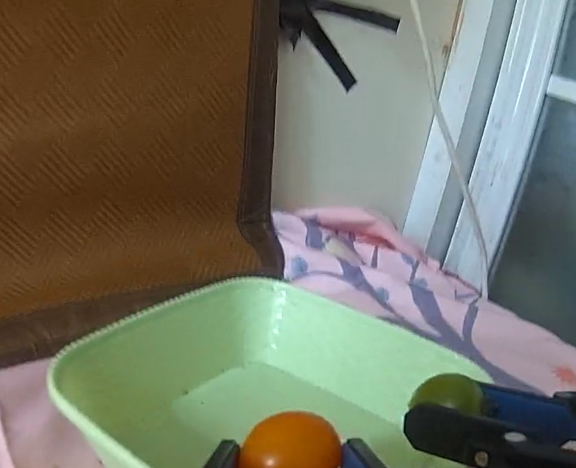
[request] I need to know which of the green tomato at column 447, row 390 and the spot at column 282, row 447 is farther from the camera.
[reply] green tomato at column 447, row 390
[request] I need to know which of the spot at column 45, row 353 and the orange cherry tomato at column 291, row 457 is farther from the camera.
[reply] spot at column 45, row 353
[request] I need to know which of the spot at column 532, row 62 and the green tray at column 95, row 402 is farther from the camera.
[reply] spot at column 532, row 62
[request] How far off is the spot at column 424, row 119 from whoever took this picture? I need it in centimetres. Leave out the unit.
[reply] 60.6
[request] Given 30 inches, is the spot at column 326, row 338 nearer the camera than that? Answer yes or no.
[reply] yes
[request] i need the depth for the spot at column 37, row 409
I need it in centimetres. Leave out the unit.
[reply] 23.4
